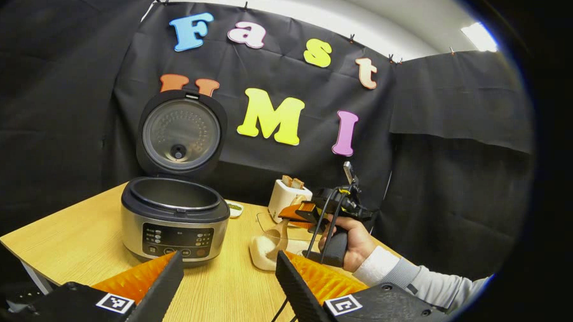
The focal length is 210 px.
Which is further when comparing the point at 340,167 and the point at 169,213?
the point at 340,167

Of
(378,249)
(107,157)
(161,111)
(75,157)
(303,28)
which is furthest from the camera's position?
(303,28)

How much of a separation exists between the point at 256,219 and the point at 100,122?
0.935 m

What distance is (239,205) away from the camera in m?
0.852

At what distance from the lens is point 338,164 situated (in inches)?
44.49

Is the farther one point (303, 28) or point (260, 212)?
point (303, 28)

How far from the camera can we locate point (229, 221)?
0.662 metres

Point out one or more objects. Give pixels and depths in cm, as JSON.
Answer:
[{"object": "rice cooker", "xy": [175, 225], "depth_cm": 28.8}, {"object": "counter", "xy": [87, 244], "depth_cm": 22.6}]

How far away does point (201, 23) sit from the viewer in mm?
848

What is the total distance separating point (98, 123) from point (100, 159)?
221 millimetres

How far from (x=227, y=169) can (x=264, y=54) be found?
0.755 meters

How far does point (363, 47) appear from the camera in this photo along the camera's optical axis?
117.6 centimetres

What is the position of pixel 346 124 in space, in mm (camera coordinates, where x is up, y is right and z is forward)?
(238, 358, 1132)

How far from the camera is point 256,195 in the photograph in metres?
1.045

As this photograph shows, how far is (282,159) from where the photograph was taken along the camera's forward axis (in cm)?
107.2

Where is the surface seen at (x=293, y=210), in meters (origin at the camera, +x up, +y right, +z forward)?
(-0.132, 0.021, 0.469)

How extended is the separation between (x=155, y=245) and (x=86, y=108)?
0.869 metres

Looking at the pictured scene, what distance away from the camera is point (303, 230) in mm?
748
